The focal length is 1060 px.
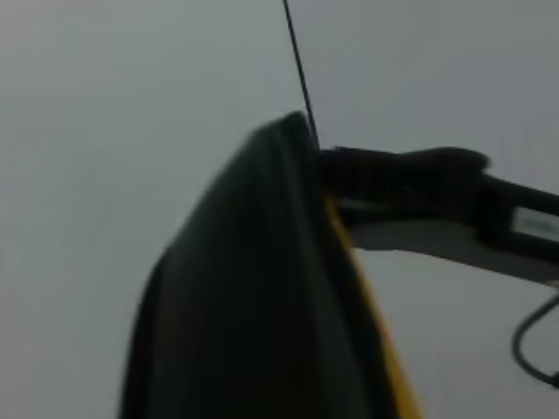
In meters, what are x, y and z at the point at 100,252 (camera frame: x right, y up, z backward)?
(-0.124, -0.030, -0.729)

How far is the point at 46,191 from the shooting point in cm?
71.3

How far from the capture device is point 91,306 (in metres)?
0.705

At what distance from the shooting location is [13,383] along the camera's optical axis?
63.5 cm

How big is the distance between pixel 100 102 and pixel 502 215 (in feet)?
1.414

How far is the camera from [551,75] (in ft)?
2.881

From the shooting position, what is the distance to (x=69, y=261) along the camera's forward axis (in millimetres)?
706

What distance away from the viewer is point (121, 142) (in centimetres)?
78.9

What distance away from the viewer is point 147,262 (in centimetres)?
76.1

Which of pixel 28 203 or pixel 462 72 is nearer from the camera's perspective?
pixel 28 203

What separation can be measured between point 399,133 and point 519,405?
25.6cm

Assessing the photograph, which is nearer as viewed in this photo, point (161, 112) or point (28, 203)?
point (28, 203)

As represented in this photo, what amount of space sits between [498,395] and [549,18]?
308 millimetres

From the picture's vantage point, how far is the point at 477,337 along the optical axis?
864mm

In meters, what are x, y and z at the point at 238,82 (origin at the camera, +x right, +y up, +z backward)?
(-0.036, 0.111, -0.932)

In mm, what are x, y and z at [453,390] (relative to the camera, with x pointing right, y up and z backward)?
(139, -145, -864)

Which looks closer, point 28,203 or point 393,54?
point 28,203

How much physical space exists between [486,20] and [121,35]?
31.1cm

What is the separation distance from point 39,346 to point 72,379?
31 mm

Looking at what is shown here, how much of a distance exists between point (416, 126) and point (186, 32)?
0.215m

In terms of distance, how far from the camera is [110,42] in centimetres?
82.4
